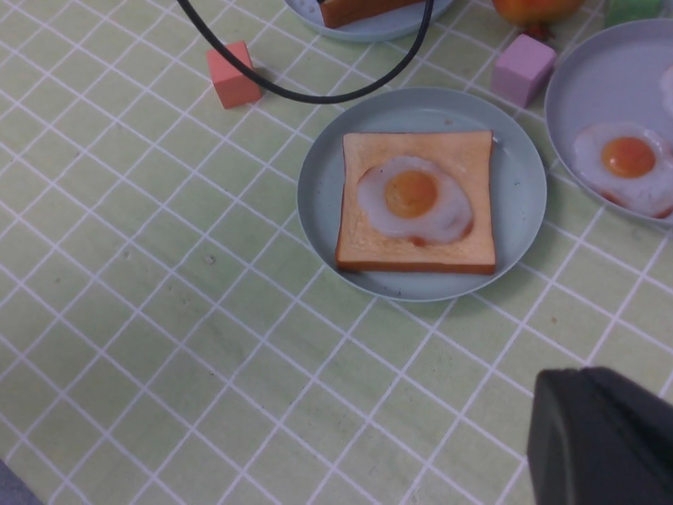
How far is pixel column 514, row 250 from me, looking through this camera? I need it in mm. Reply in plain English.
From the lens, pixel column 514, row 250 is about 471 millimeters away.
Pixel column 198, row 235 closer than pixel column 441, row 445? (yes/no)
No
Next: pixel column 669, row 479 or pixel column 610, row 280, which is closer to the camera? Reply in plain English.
Comparing pixel column 669, row 479 with pixel column 610, row 280, the nearer to the camera is pixel column 669, row 479.
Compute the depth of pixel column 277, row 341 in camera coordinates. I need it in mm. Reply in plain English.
The image puts pixel column 277, row 341 at a depth of 474 millimeters.
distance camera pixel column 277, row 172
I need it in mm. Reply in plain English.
Pixel column 277, row 172 appears at a camera distance of 539 millimeters.
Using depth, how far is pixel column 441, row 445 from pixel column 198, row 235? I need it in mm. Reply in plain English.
The 3D distance between pixel column 441, row 445 and pixel column 198, row 235 comes to 252 millimeters.
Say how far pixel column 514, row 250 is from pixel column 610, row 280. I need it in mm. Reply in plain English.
Pixel column 610, row 280 lies at a distance from pixel column 514, row 250 of about 69 millimeters.
